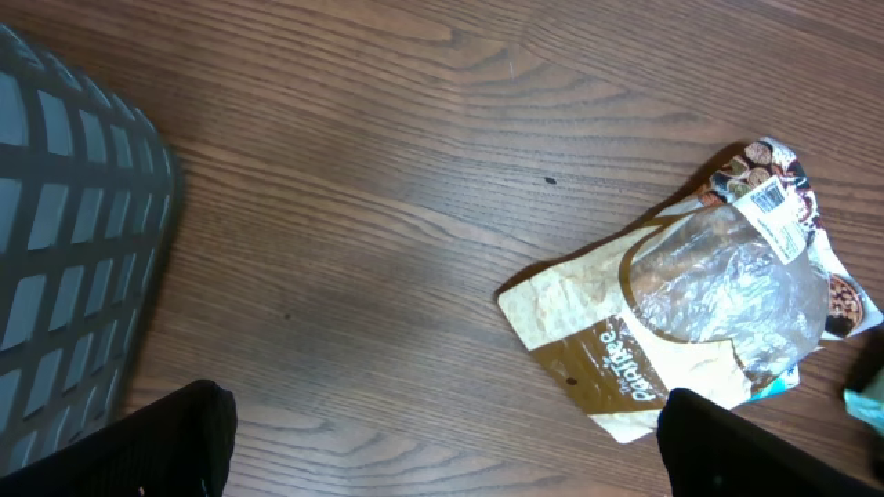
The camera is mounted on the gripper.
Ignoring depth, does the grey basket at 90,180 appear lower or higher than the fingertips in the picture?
Higher.
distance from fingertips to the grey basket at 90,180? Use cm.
18.1 cm.
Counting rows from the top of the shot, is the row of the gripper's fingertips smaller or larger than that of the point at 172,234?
Larger.
